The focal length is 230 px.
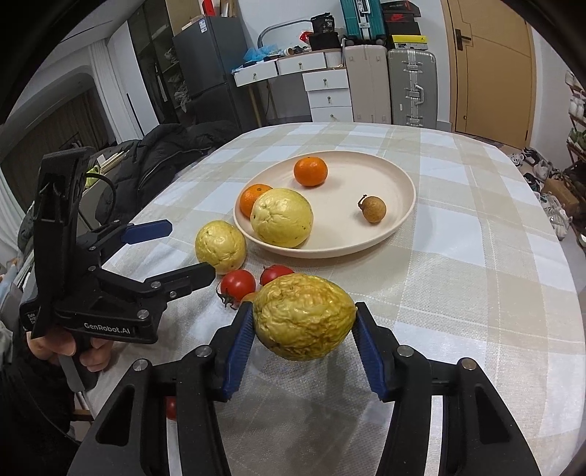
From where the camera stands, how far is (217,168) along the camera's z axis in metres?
0.404

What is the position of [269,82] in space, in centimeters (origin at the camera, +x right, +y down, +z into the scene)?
(-41.8, -207.9, 212.8)

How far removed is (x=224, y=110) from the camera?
2.032 metres

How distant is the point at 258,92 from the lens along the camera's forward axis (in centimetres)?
217.3

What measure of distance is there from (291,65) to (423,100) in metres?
1.163

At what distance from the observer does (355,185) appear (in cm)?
27.0

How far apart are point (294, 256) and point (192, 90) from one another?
2950 mm

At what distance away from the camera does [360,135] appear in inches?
16.28

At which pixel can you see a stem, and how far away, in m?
[360,203], 0.217 m

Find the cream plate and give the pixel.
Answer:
(402, 216)

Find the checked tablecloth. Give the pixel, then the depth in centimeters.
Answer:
[476,292], 14.7 centimeters

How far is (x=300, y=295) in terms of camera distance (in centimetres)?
10.3

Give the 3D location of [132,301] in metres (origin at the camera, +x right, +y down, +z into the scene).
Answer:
(-0.106, 0.030, 0.107)

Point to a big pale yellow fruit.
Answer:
(282, 217)

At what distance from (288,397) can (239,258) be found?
11.9cm

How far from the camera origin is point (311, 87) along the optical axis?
1.575m

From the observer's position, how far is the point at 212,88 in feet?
6.092

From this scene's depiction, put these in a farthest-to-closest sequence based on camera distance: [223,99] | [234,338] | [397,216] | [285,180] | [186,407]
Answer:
[223,99]
[285,180]
[397,216]
[234,338]
[186,407]

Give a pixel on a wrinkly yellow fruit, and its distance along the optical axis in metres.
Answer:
[303,316], 0.098 metres

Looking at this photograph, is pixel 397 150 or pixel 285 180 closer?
pixel 285 180

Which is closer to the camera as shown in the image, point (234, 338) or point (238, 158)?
point (234, 338)
